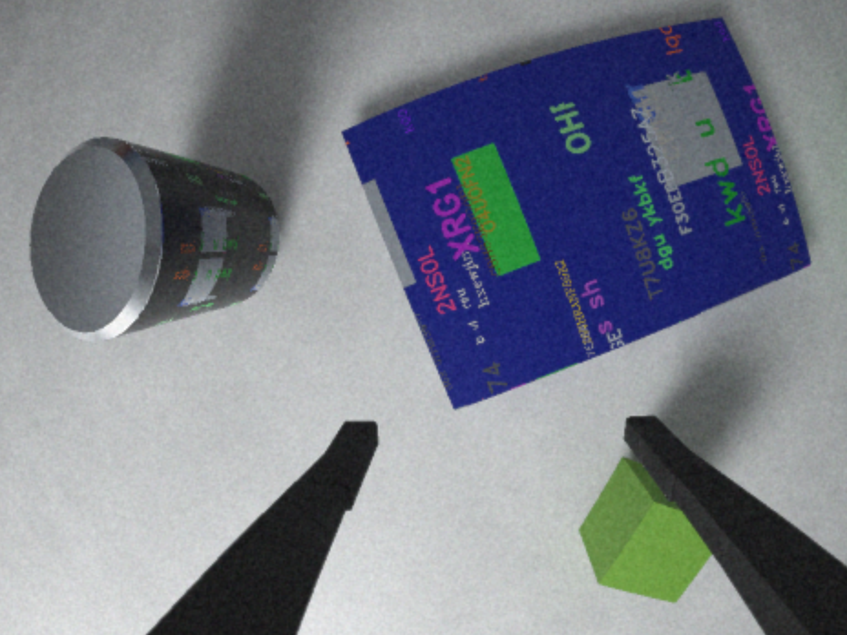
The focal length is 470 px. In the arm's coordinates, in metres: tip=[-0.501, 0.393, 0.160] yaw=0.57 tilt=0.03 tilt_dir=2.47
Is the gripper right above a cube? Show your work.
Cube: at (641, 537)
Where the gripper would land: (489, 353)
Gap right in the image ≈ 0.073 m
Gap up in the image ≈ -0.082 m
Image right, in the arm's axes = (cos(yaw), sin(yaw)) = (cos(0.57), sin(0.57)) = (0.842, 0.540)
Image up, in the arm's axes = (-sin(yaw), cos(yaw)) = (-0.540, 0.842)
Move = gap right × image right + gap up × image up = 0.073 × (0.842, 0.540) + (-0.082) × (-0.540, 0.842) = (0.106, -0.030) m
New position = tip + move = (-0.501, 0.393) + (0.106, -0.030) = (-0.395, 0.363) m
Length of the move = √(0.106² + (-0.030)²) = 0.110 m
Lined up (within 0.02 m)? 0.110 ≥ 0.02, so no
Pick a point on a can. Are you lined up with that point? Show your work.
Can: at (146, 239)
Where the gripper would land: (489, 353)
Gap right in the image ≈ -0.111 m
Gap up in the image ≈ 0.059 m
Image right, in the arm's axes = (cos(yaw), sin(yaw)) = (cos(0.57), sin(0.57)) = (0.842, 0.540)
Image up, in the arm's axes = (-sin(yaw), cos(yaw)) = (-0.540, 0.842)
Move = gap right × image right + gap up × image up = -0.111 × (0.842, 0.540) + 0.059 × (-0.540, 0.842) = (-0.125, -0.010) m
New position = tip + move = (-0.501, 0.393) + (-0.125, -0.010) = (-0.626, 0.383) m
Length of the move = √((-0.125)² + (-0.010)²) = 0.125 m
Lined up (within 0.02 m)? 0.125 ≥ 0.02, so no
